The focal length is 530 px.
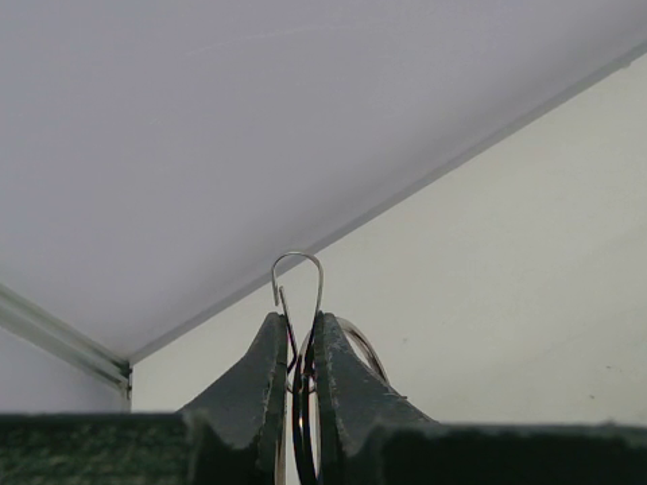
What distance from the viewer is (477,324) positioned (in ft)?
1.579

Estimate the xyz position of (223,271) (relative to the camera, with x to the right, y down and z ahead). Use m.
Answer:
(-0.130, 0.038, 0.681)

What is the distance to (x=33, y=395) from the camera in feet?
1.965

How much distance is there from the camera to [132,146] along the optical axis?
21.53 inches

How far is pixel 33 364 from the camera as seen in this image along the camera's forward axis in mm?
624

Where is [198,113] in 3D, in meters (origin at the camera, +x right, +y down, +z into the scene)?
(-0.128, -0.132, 0.543)

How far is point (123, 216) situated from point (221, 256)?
13.0 cm

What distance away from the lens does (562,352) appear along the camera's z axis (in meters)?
0.428

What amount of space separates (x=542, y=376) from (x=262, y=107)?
1.212 feet

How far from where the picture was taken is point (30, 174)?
53.9cm

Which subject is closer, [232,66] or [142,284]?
[232,66]

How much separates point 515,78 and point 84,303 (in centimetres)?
58.6

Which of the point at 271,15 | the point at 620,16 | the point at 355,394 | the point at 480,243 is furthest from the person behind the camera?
the point at 620,16

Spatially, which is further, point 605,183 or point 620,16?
point 620,16

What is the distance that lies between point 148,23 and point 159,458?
517mm

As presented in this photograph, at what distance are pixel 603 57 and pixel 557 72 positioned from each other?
0.051 metres

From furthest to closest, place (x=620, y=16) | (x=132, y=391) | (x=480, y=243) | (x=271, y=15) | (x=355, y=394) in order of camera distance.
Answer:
(x=132, y=391), (x=620, y=16), (x=480, y=243), (x=271, y=15), (x=355, y=394)

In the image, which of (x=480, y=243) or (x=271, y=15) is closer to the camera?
(x=271, y=15)

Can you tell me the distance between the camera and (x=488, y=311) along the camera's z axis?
484mm

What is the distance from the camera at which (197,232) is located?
63.4 cm

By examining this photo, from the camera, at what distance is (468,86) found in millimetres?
597

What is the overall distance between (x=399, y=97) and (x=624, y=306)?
0.307m

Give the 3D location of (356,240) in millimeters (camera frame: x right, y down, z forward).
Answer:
(39, -2, 632)
